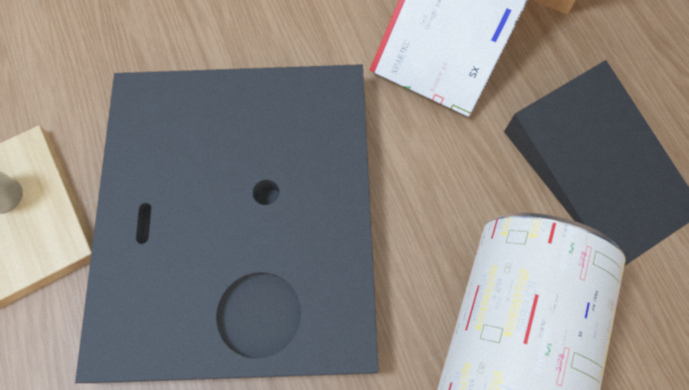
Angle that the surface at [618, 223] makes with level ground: 13°
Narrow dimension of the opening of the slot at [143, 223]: 0.8 centimeters
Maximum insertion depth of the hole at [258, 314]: 0.7 centimeters
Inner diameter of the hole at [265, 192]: 1.6 centimeters
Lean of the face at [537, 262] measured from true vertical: 68°
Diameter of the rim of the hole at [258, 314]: 4.8 centimeters
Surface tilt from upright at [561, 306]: 89°
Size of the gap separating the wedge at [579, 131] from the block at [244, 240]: 9.3 centimeters
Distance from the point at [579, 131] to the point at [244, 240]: 22.0 centimeters
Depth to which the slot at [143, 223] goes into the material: 1.1 centimeters
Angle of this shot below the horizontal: 71°
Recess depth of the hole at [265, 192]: 1.7 centimeters
